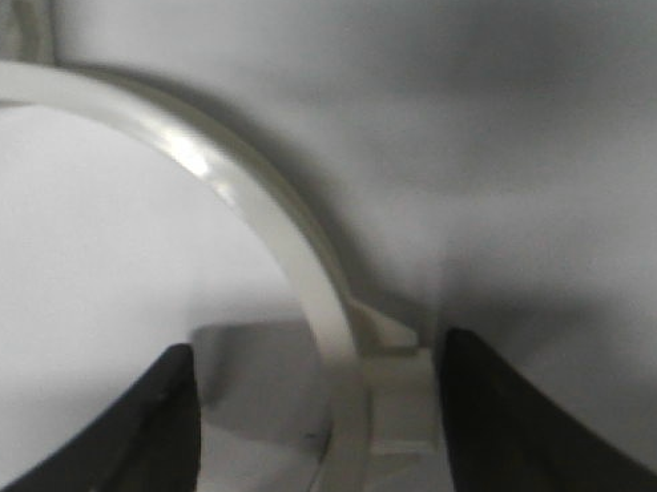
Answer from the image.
is the spot at pixel 648,263 nearer to camera compared to the spot at pixel 152,396
=> nope
Report the depth value at the spot at pixel 237,291. Report lengths in cm.
=> 11.9 centimeters
I'm wondering how far the spot at pixel 559,36 is from the spot at pixel 648,263. Report lengths in cm.
=> 4.2 centimeters
Let me know the depth of the spot at pixel 85,172. Report lengths in cm.
=> 11.5 centimeters
What's the camera depth reading for the spot at pixel 585,138, in cm?
=> 11.1 centimeters
Depth reading at the spot at pixel 559,36, in cm?
=> 10.8 centimeters
Depth reading at the spot at pixel 655,21, in cm?
=> 10.7 centimeters
